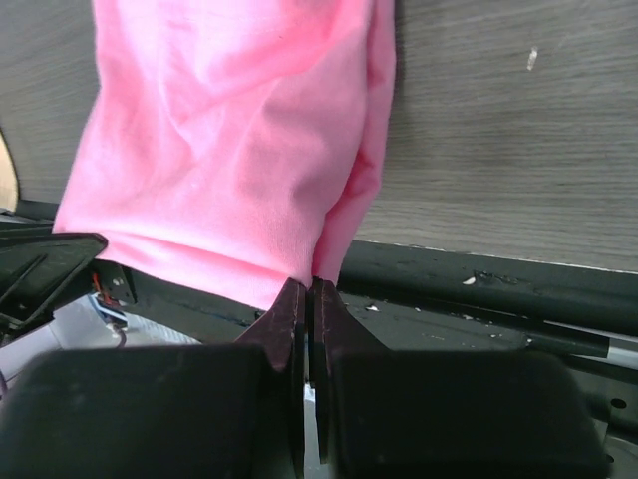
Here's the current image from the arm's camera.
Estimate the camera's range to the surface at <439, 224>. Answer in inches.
8.5 inches.
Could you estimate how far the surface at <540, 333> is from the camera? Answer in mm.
210 millimeters.
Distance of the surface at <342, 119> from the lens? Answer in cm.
16.6 centimeters.
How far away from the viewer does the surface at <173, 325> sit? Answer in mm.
443 millimeters.
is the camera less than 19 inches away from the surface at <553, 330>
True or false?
True.
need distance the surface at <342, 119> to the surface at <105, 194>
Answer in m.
0.173 meters.
